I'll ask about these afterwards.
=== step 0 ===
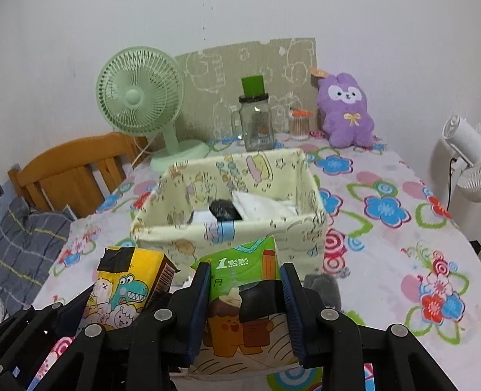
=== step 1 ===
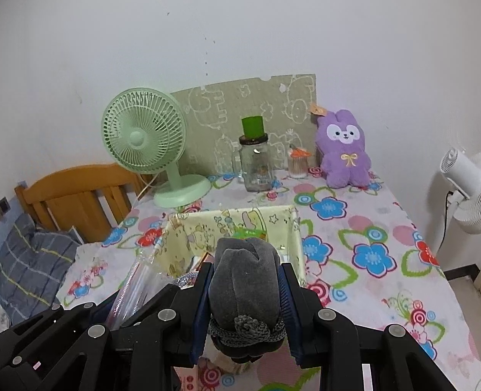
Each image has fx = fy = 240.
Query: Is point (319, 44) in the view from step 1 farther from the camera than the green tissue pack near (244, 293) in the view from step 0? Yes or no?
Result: yes
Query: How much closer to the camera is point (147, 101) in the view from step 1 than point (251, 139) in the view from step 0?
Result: 0.109 m
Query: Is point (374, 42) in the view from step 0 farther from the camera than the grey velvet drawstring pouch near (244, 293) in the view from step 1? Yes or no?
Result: yes
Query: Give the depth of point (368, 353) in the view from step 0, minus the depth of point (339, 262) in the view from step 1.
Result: -0.291 m
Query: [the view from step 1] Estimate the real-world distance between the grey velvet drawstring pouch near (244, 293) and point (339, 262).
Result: approximately 0.316 m
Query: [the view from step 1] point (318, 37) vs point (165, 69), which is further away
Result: point (165, 69)
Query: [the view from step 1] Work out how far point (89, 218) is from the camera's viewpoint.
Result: approximately 0.882 m
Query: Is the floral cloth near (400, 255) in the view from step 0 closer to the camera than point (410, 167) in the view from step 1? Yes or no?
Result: yes
